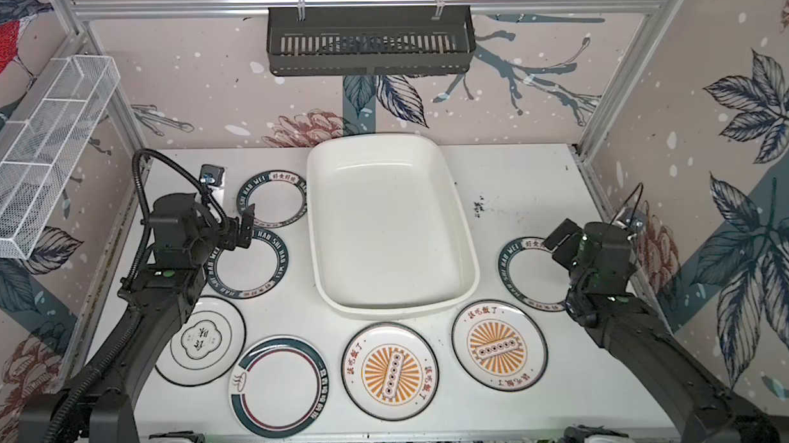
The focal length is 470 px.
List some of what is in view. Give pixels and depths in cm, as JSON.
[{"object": "black wire shelf basket", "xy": [327, 41], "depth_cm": 95.7}, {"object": "horizontal aluminium frame bar", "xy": [432, 5], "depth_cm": 92.2}, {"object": "white plastic bin", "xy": [391, 234], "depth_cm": 105.3}]
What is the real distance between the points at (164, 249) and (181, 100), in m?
0.61
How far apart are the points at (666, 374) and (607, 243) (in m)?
0.19
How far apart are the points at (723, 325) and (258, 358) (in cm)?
83.5
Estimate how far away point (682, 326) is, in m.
0.93
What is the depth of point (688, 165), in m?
0.88
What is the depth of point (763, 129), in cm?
71.8
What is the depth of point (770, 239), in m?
0.72
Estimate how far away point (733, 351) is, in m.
0.80
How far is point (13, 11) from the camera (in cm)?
81.9
